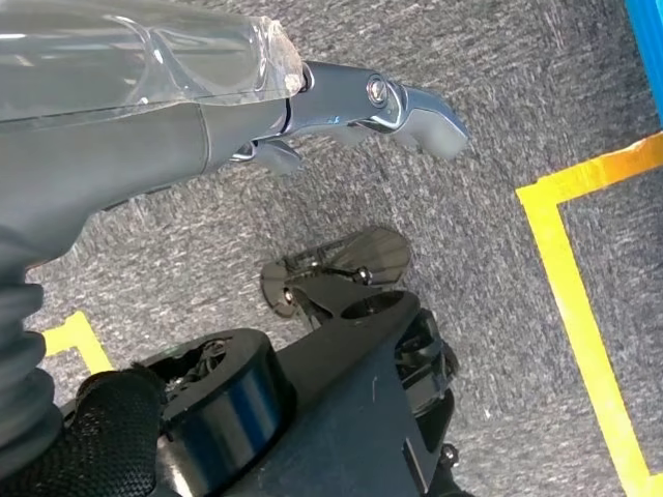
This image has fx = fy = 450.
**Question:** Camera distance of point (205, 186)? Tell me briefly.
**Answer:** Estimated at 479 mm.

**Question:** At what distance from the camera does point (478, 64) appear? Tell me briefly.
**Answer:** Estimated at 412 mm.

**Question:** Which is nearer to the camera, would you say: point (190, 330) or the floor near (488, 186)? Answer in a sentence.
**Answer:** I'd say the floor near (488, 186).

**Question:** How far from the camera would you say point (478, 339) is? Tell me briefly.
**Answer:** Maybe 449 mm.

